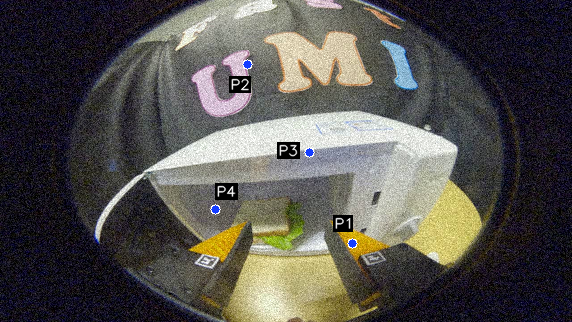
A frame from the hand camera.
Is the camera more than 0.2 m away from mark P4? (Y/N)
Y
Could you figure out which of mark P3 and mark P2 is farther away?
mark P2
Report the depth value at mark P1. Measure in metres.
0.087 m
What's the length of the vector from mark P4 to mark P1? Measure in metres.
0.331 m
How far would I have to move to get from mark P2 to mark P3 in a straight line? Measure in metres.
0.541 m
